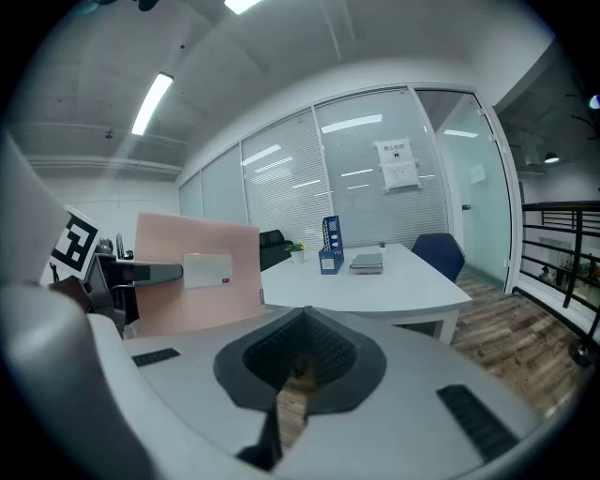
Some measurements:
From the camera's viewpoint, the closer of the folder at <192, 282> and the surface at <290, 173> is the folder at <192, 282>.
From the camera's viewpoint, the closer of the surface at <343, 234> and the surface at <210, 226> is the surface at <210, 226>.
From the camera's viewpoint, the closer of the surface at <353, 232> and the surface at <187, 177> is the surface at <353, 232>.
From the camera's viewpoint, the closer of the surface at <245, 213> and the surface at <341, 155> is the surface at <341, 155>.
